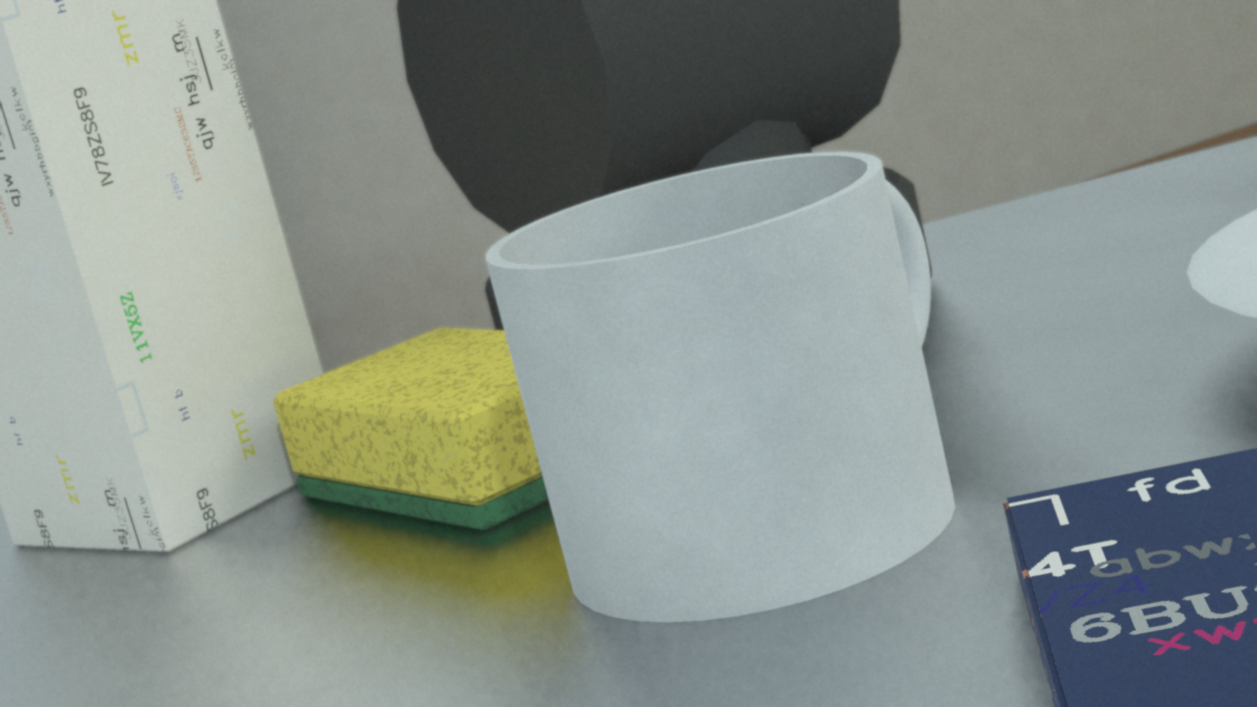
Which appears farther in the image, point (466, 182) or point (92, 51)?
point (466, 182)

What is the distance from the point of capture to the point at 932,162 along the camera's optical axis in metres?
3.724

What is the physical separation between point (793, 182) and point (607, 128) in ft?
0.369

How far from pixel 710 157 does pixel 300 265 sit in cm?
275.3

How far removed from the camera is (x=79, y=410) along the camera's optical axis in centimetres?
56.2

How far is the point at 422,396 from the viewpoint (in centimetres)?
53.0

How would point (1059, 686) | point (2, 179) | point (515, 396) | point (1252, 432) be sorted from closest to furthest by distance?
1. point (1059, 686)
2. point (1252, 432)
3. point (515, 396)
4. point (2, 179)

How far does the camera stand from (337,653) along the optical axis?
45.1cm

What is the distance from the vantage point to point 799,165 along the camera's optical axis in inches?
18.34

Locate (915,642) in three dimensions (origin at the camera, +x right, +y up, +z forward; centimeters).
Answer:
(5.3, -5.3, 38.2)

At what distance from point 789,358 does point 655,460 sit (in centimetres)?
3.3

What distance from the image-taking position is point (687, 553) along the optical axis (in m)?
0.415

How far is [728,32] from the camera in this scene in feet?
1.924

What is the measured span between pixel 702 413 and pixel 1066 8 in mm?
3534

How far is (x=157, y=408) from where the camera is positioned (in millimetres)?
558

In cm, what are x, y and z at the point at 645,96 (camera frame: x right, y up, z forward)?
(0.5, 7.1, 57.3)

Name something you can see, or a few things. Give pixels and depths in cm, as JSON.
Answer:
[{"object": "sponge", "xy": [418, 432], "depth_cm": 51.8}]

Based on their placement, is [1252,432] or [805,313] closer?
[805,313]
